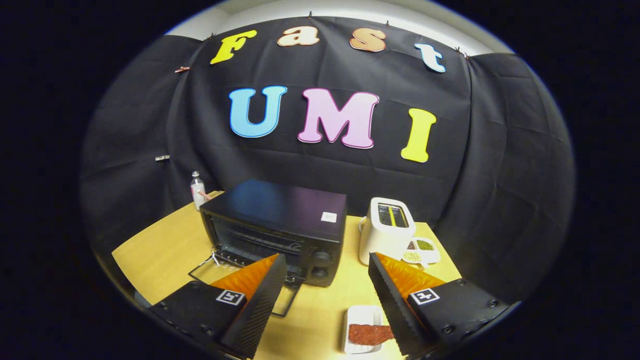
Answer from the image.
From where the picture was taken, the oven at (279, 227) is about 0.294 m away.
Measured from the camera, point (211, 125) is 0.779 m away.
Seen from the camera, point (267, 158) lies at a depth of 0.835 m.
